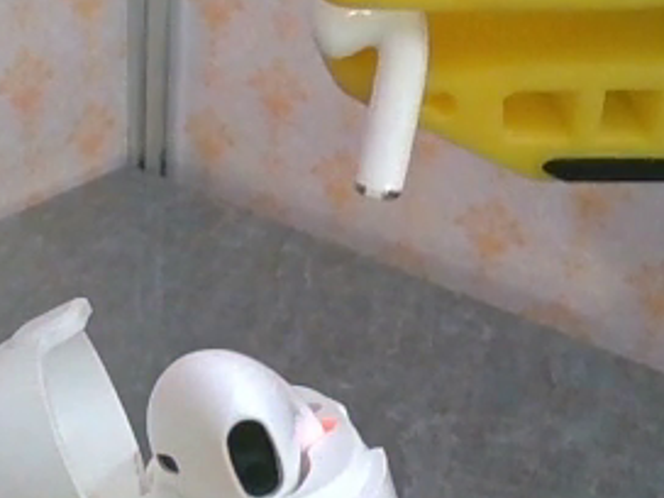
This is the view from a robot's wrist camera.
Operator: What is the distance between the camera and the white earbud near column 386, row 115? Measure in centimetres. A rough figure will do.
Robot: 12 cm, roughly.
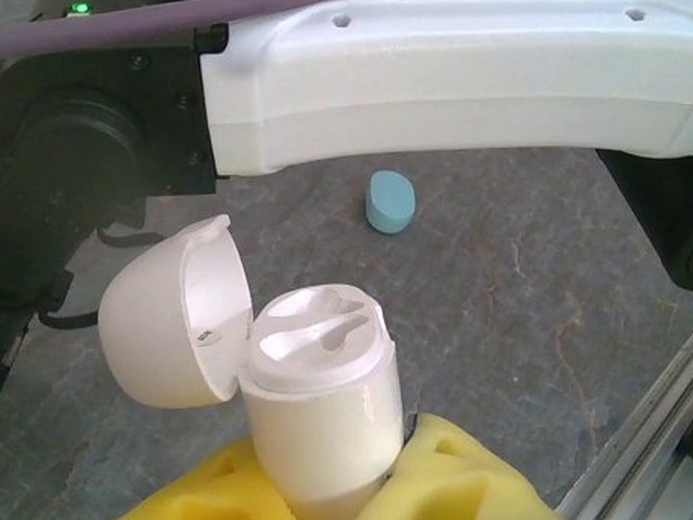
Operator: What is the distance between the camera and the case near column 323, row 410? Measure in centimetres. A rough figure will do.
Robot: 7 cm, roughly.
